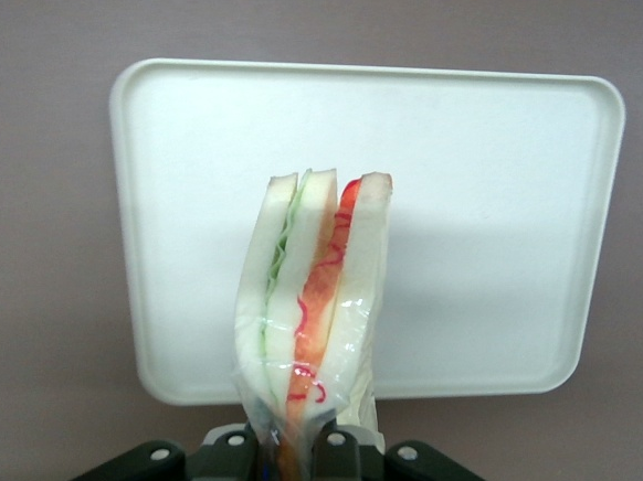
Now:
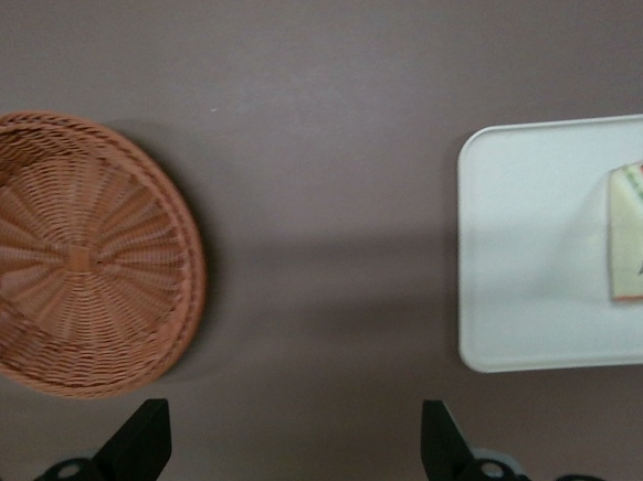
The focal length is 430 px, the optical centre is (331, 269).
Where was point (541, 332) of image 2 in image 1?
hidden
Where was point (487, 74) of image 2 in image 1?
out of view
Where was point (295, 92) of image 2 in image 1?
out of view
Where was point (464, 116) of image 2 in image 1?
[124, 42]
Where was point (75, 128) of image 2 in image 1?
out of view
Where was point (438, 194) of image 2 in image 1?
[96, 155]
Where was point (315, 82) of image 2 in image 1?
out of view
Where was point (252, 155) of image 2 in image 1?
out of view
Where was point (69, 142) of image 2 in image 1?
out of view
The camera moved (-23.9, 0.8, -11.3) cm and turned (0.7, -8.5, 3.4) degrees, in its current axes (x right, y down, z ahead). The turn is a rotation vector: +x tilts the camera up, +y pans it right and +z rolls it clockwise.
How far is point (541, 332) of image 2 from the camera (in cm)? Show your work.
Match in image 1: hidden, so can't triangulate
Estimated depth ≈ 47.7 cm
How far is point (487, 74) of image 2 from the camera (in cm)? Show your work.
Match in image 1: out of view, so can't triangulate
Estimated depth ≈ 41.5 cm
